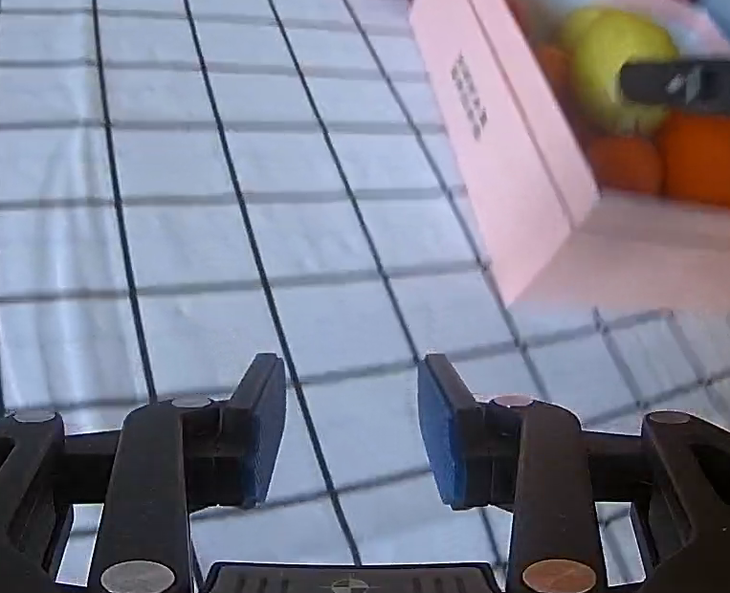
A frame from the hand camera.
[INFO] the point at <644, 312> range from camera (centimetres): 32
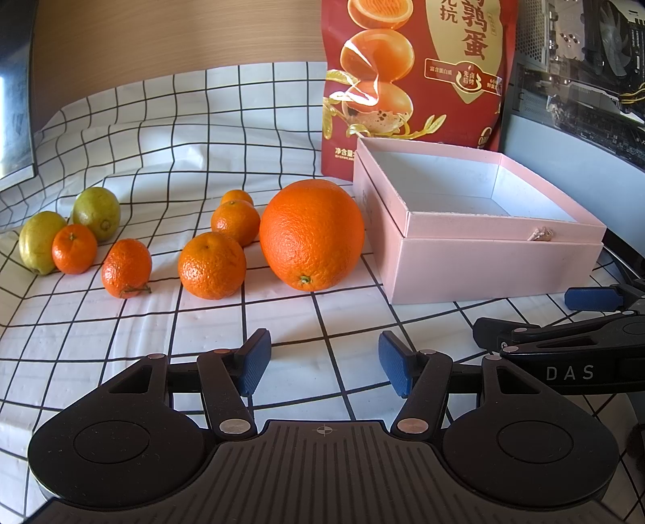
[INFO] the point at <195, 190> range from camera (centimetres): 33
